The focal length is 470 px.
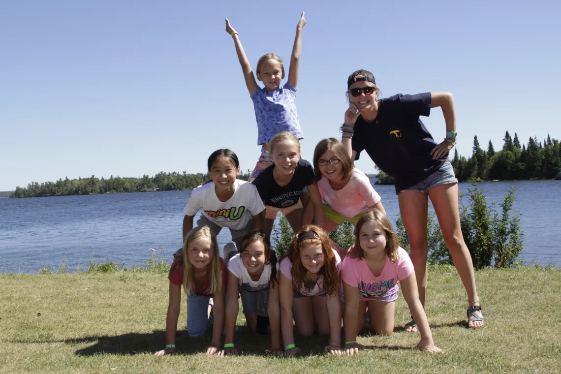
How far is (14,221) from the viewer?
47.0 metres

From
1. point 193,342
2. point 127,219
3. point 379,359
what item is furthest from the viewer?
point 127,219

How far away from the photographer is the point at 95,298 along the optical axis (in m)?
7.05

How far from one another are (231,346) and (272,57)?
3302 millimetres

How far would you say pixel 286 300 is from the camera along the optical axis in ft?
14.7

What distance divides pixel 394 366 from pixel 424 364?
252 millimetres

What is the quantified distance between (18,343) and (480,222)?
31.2 feet

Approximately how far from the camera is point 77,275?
9281 millimetres

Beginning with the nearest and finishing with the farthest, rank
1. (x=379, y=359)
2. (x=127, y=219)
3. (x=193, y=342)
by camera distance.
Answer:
(x=379, y=359)
(x=193, y=342)
(x=127, y=219)

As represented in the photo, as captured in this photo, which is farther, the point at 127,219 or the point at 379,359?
the point at 127,219

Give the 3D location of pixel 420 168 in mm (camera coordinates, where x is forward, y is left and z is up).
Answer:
(4934, -1474, 194)

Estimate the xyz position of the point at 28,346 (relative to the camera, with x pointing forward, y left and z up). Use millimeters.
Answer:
(4715, 2532, -1601)

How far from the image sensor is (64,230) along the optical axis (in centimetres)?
3356

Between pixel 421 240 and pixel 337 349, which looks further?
pixel 421 240

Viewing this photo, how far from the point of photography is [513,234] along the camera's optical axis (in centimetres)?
1077

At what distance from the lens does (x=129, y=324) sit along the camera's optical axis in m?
5.71

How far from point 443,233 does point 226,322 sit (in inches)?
97.6

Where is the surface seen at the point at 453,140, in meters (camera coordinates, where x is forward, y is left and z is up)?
(4.98, -1.84, 0.50)

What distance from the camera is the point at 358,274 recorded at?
4469mm

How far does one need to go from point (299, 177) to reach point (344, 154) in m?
0.56

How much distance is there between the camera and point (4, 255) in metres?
20.5

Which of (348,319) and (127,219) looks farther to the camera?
(127,219)

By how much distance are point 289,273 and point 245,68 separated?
109 inches
